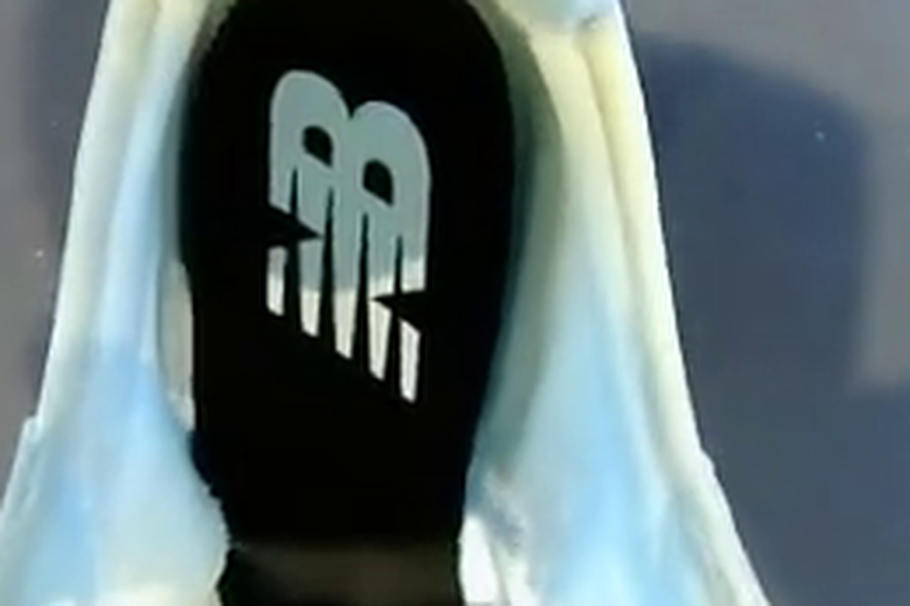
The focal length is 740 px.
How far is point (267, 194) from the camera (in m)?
0.129
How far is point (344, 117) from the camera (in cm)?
12.1
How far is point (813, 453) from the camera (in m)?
0.181
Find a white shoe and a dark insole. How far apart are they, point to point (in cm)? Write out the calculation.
White shoe: at (365, 341), depth ≈ 13.7 cm
Dark insole: at (348, 127), depth ≈ 12.2 cm
Difference in the image plane ≈ 3.6 cm
Depth difference = 13.7 − 12.2 = 1.5 cm
Straight-line distance = √(difference in the image plane² + depth difference²) = √(3.6² + 1.5²) = 3.9 cm
